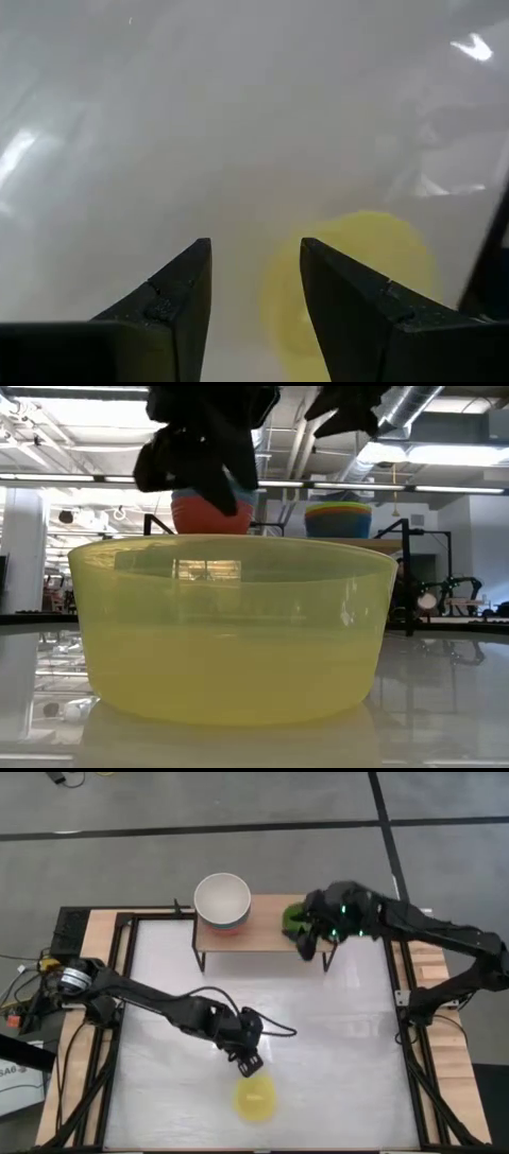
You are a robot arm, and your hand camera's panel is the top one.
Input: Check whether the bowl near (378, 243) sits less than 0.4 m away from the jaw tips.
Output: Yes.
